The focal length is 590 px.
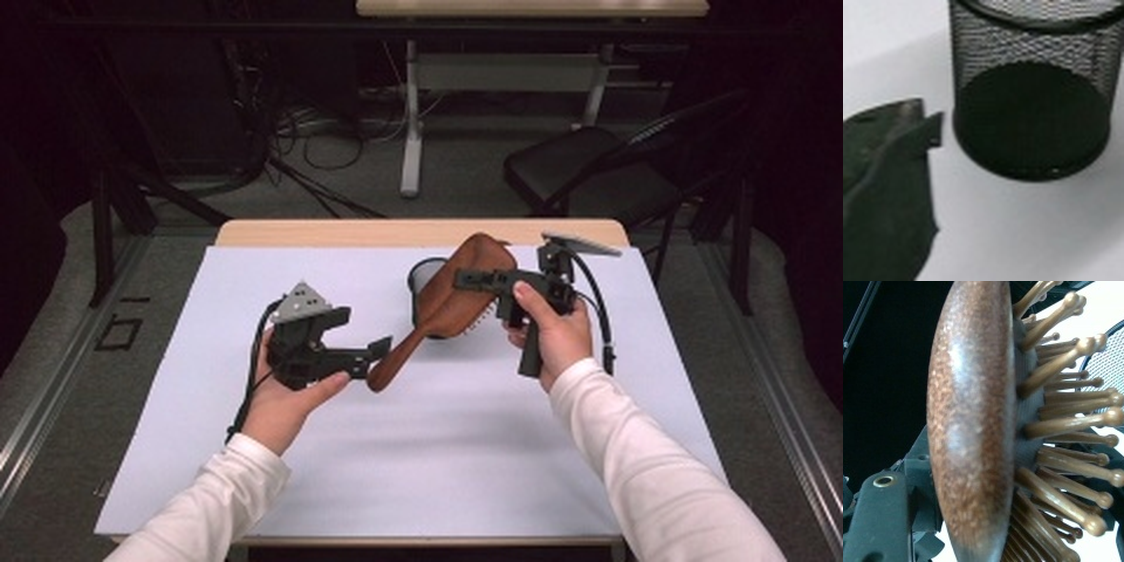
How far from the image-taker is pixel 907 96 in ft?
1.098

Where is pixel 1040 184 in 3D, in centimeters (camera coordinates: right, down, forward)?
(2.9, 2.1, 29.3)

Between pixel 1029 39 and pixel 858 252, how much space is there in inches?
6.30

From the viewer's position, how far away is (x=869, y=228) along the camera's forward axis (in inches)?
3.26

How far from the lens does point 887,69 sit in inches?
13.73

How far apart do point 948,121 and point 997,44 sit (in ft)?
0.305

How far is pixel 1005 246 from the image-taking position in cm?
27.0

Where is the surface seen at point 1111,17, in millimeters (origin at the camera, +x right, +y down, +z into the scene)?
(49, -48, 224)

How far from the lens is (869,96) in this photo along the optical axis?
33.5 cm

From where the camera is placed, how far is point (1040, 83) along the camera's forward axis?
247mm

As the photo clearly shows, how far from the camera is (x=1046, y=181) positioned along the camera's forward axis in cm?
29.4

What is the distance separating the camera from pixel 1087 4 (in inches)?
11.00

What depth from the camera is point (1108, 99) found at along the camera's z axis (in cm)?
27.4

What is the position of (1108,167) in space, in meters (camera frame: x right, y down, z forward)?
(0.064, 0.014, 0.299)

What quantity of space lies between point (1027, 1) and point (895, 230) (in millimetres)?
226
